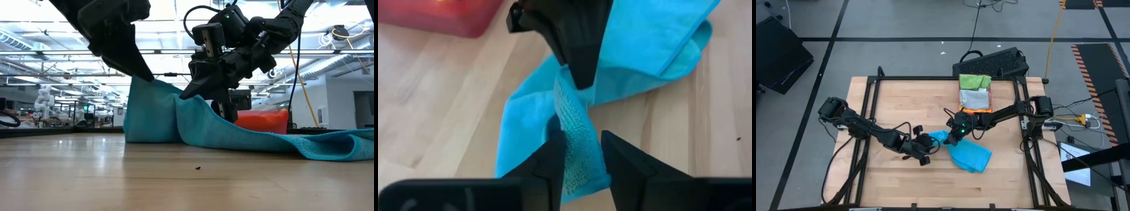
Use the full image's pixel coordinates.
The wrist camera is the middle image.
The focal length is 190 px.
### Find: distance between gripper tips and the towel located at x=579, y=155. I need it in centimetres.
0.9cm.

